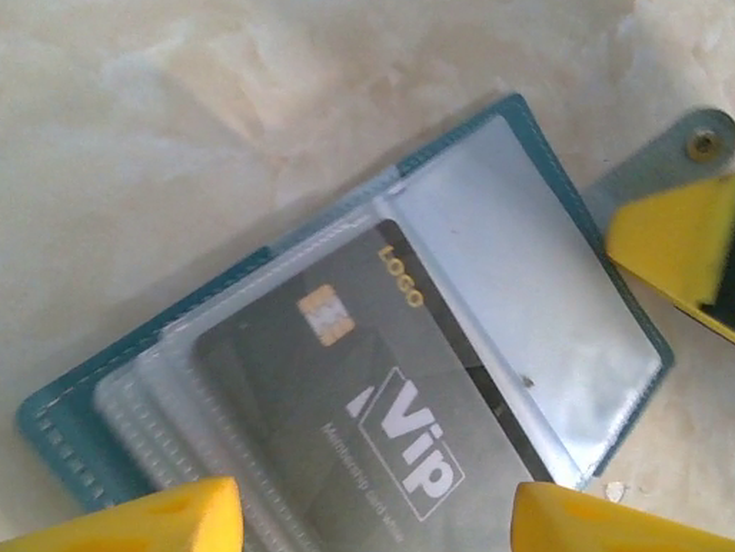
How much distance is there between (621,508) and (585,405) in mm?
82

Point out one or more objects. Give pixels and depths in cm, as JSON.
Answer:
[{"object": "dark grey credit card", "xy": [368, 414], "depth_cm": 11.8}]

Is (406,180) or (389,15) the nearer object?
(406,180)

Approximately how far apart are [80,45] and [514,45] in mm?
134

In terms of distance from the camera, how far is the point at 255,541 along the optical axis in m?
0.102

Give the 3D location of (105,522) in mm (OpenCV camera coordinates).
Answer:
(-35, 33, 73)

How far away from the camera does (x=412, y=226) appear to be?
0.138m

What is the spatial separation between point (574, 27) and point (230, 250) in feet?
0.534

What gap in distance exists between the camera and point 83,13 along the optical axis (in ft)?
0.397

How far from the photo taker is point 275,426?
0.107 metres

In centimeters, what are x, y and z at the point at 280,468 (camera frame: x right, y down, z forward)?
(-1.7, 3.7, 10.6)

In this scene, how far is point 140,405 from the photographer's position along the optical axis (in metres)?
0.098

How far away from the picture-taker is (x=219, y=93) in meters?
0.133

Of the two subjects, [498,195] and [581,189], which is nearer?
[498,195]

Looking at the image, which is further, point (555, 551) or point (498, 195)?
point (498, 195)

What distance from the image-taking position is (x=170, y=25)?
0.428 ft

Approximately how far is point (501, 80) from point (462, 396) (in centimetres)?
10.7

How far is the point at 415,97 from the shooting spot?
0.163 m
